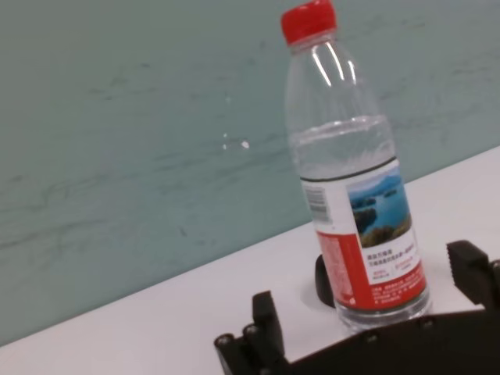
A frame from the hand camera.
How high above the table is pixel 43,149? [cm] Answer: Approx. 18.3 cm
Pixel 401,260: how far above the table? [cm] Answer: Approx. 6.8 cm
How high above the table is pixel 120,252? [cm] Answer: Approx. 5.0 cm
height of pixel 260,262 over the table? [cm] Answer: Approx. 0.0 cm
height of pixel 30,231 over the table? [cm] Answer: Approx. 10.6 cm
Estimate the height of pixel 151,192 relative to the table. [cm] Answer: Approx. 10.4 cm
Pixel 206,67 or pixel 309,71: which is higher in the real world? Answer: Pixel 206,67
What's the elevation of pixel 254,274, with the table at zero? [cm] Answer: Approx. 0.0 cm
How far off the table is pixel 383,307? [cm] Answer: Approx. 4.1 cm
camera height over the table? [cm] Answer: Approx. 19.7 cm
